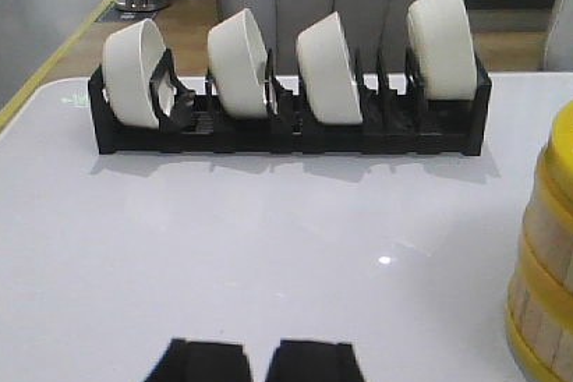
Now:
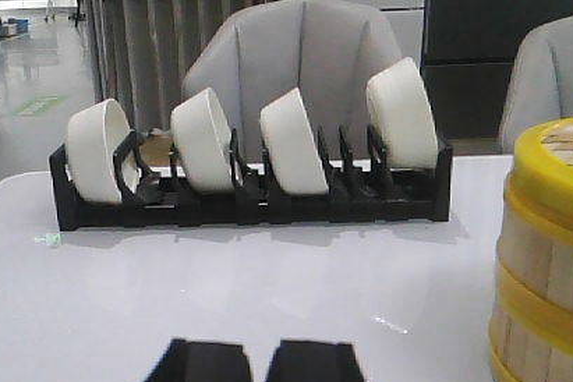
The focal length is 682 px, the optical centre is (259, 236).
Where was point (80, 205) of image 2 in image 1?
[117, 128]
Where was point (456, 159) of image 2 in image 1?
[494, 82]
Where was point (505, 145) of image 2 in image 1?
[548, 58]
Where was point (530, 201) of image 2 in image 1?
[559, 192]
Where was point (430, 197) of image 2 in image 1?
[464, 130]
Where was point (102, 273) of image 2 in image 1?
[141, 205]
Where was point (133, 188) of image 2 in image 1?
[168, 111]
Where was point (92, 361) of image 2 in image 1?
[136, 304]
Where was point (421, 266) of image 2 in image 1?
[449, 209]
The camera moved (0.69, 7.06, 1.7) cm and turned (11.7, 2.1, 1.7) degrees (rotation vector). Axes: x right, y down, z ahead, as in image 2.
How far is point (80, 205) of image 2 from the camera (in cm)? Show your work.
In image 1: (117, 128)
Lens distortion: small
Corrected for the turn = (117, 128) rotated by (-11.7, -2.1, -1.7) degrees = (91, 272)
Shift in y = 272 − 205 = 67 px
Pixels from centre = 272 − 236 = 36 px
Depth = (focal length × move down − pixels from centre × move ahead) ÷ shift = (682 × 7.06 − 36 × 1.7) ÷ 67 = (4814.92 − 61.2) ÷ 67 = 4753.72 ÷ 67 = 71.0 cm
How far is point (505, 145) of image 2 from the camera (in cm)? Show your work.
In image 1: (548, 58)
Lens distortion: small
Corrected for the turn = (548, 58) rotated by (-11.7, -2.1, -1.7) degrees = (507, 195)
Shift in y = 195 − 145 = 50 px
Pixels from centre = 195 − 236 = -41 px
Depth = (focal length × move down − pixels from centre × move ahead) ÷ shift = (682 × 7.06 − (-41) × 1.7) ÷ 50 = (4814.92 − (-69.7)) ÷ 50 = 4884.62 ÷ 50 = 97.7 cm
